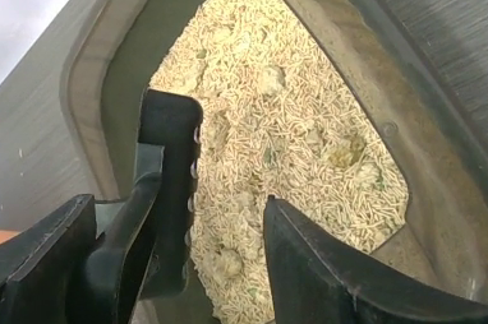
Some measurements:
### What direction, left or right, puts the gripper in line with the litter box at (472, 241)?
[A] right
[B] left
[A]

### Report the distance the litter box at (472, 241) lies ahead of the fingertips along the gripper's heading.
1.8 centimeters

